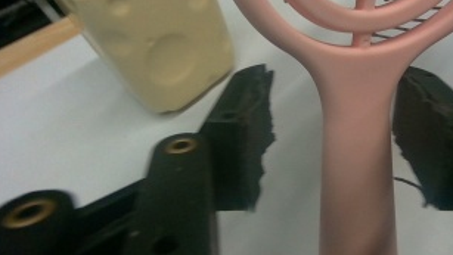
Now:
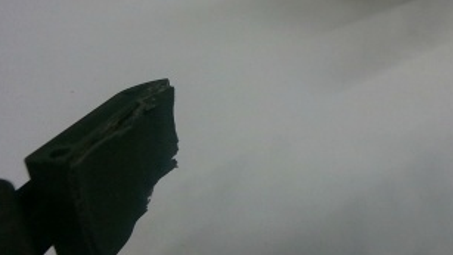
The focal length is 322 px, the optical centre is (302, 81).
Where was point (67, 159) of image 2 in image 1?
on the gripper
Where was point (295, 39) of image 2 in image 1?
hidden
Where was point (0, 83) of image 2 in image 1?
out of view
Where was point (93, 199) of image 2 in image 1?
on the gripper
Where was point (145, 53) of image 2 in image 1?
out of view
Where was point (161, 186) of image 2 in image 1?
out of view
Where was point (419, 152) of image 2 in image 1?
out of view
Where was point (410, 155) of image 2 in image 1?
out of view
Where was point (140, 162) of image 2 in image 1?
on the gripper
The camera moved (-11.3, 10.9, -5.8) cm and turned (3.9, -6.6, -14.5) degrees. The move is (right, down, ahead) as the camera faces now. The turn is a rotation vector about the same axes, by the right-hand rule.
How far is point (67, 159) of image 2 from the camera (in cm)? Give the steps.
Match in image 1: it moves with the camera, so can't triangulate
Depth: about 5.5 cm
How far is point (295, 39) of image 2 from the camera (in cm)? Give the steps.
Match in image 1: hidden, so can't triangulate
Depth: about 26.1 cm
